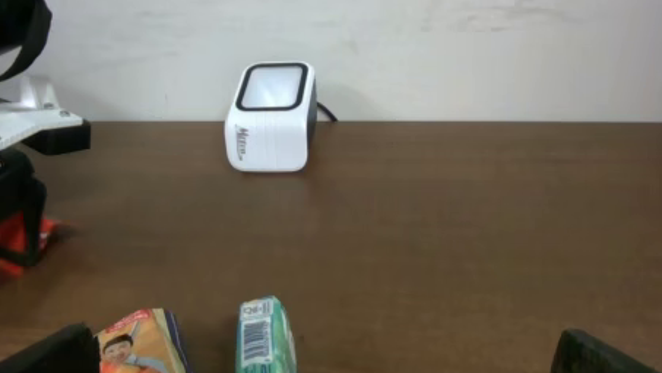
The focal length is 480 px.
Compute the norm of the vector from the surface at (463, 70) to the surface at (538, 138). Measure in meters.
From the surface at (463, 70) to the surface at (538, 138) it is 0.120 m.
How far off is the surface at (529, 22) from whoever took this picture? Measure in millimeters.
Measured from the camera, the surface at (529, 22) is 543 mm away.
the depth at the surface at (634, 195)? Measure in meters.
From the viewpoint of this photo, the surface at (634, 195) is 0.443 m away.
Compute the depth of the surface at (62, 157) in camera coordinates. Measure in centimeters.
The surface at (62, 157) sits 59.9 cm from the camera.
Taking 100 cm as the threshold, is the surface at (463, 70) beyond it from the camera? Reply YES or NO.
NO
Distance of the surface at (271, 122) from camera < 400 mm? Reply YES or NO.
NO
